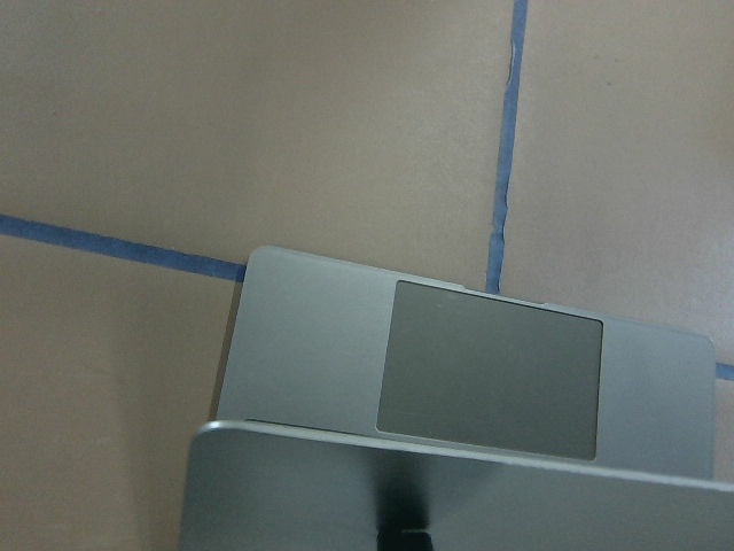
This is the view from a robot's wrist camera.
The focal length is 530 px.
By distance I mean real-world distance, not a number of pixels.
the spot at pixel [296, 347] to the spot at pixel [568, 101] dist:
25.3cm
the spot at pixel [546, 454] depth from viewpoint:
31.3cm
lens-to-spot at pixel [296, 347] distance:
29.1cm
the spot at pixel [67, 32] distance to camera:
30.1cm
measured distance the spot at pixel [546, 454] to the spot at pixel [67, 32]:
36.7cm
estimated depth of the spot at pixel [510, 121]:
35.7cm
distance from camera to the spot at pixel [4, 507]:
25.5cm
